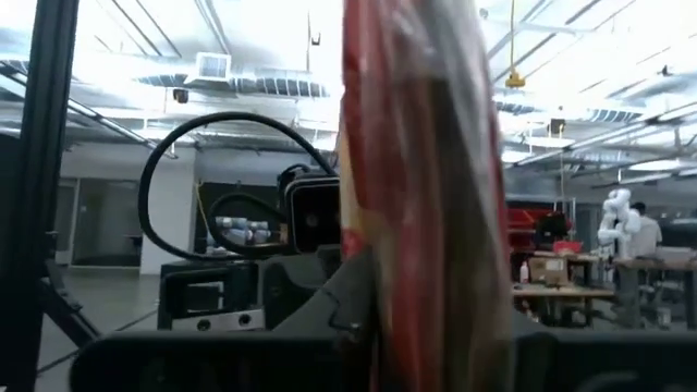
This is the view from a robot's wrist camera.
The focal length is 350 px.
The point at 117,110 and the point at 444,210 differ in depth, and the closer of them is the point at 444,210.
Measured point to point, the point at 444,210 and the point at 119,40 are 4.32 metres apart.
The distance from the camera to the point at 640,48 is 3.38 metres.
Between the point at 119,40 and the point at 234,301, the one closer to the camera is the point at 234,301.
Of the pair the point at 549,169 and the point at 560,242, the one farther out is the point at 549,169.
